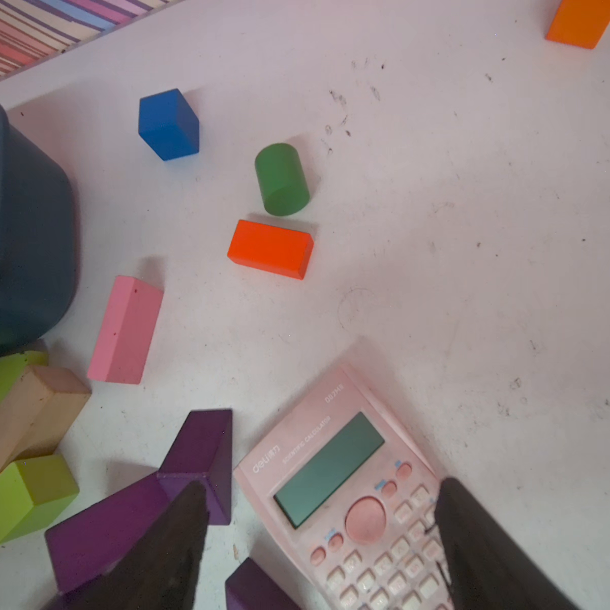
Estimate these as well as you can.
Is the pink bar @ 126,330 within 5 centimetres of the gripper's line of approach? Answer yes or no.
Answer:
No.
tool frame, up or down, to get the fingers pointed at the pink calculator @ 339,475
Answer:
The gripper should go down.
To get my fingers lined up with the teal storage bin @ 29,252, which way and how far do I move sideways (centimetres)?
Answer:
Just about 18.3 centimetres to the left.
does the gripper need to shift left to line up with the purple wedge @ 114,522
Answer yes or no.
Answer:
Yes.
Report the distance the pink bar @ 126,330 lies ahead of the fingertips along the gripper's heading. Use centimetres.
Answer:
Looks like 11.8 centimetres.
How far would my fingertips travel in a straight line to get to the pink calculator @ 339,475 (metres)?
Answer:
0.086 metres.
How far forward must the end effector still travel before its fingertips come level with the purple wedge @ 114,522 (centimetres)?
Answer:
That'd be 5.3 centimetres.
